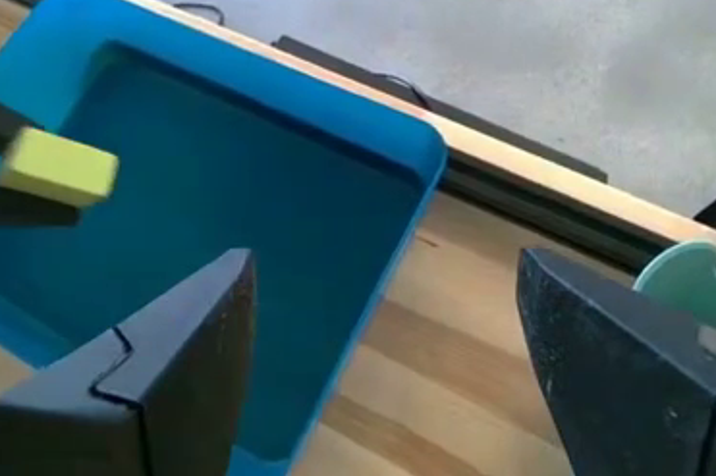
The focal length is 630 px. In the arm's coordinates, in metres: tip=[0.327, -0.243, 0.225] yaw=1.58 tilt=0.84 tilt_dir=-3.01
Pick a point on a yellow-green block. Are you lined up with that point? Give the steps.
Yellow-green block: at (55, 166)
Where the gripper would land if it went straight down: (416, 411)
Error right in the image ≈ -0.113 m
Error up in the image ≈ 0.061 m
Image right, in the arm's axes = (cos(yaw), sin(yaw)) = (cos(1.58), sin(1.58)) = (-0.009, 1.000)
Image up, in the arm's axes = (-sin(yaw), cos(yaw)) = (-1.000, -0.009)
Move = error right × image right + error up × image up = -0.113 × (-0.009, 1.000) + 0.061 × (-1.000, -0.009) = (-0.060, -0.114) m
New position = tip + move = (0.327, -0.243) + (-0.060, -0.114) = (0.267, -0.357) m
Distance to move = √((-0.060)² + (-0.114)²) = 0.129 m
Lined up (within 0.02 m)? 0.129 ≥ 0.02, so no
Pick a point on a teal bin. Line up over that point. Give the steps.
Teal bin: at (276, 166)
Where the gripper would land if it went straight down: (416, 411)
Error right in the image ≈ -0.076 m
Error up in the image ≈ 0.138 m
Image right, in the arm's axes = (cos(yaw), sin(yaw)) = (cos(1.58), sin(1.58)) = (-0.009, 1.000)
Image up, in the arm's axes = (-sin(yaw), cos(yaw)) = (-1.000, -0.009)
Move = error right × image right + error up × image up = -0.076 × (-0.009, 1.000) + 0.138 × (-1.000, -0.009) = (-0.137, -0.077) m
New position = tip + move = (0.327, -0.243) + (-0.137, -0.077) = (0.190, -0.320) m
Distance to move = √((-0.137)² + (-0.077)²) = 0.157 m
Lined up to begin with (within 0.02 m)? 0.157 ≥ 0.02, so no
